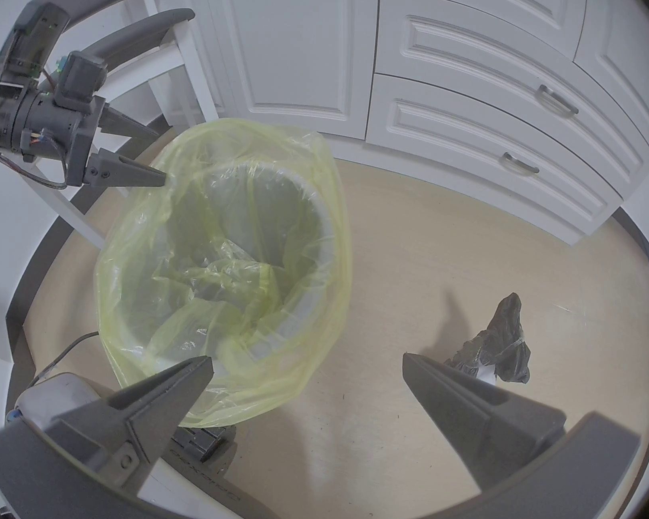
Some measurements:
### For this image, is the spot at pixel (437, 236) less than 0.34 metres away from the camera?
no

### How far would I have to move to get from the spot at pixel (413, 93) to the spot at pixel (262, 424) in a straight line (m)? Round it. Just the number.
0.70

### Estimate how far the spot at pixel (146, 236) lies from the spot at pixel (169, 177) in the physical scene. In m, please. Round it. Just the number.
0.06

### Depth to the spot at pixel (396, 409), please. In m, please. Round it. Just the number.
0.30

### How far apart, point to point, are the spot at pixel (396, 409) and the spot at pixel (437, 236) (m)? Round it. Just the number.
0.37

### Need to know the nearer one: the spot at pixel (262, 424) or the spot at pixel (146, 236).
spot at pixel (146, 236)

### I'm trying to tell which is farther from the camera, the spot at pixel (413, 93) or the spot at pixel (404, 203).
spot at pixel (404, 203)

